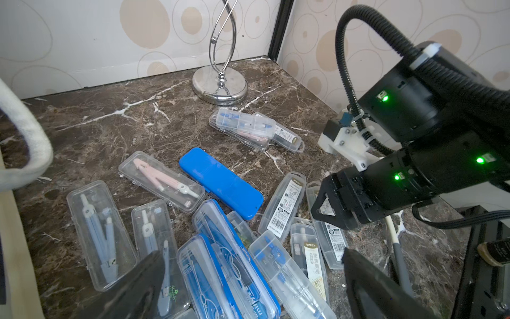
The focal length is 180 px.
Is the smooth opaque blue plastic case at <236, 193> over 9 centimetres across? (yes/no)
Answer:
No.
Going from the smooth opaque blue plastic case at <236, 193> to the white barcode label at <282, 213>, what are the camera-frame left/right, up/down and forward/back distances?
Answer:
7.5 centimetres right, 3.0 centimetres down, 0.5 centimetres back.
